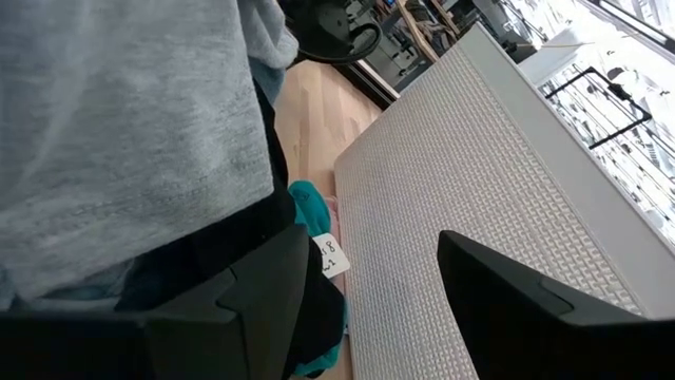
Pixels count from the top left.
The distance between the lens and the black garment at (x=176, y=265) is 114 mm.
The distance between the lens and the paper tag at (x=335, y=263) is 270 mm.
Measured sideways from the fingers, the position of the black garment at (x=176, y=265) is 64 mm left.
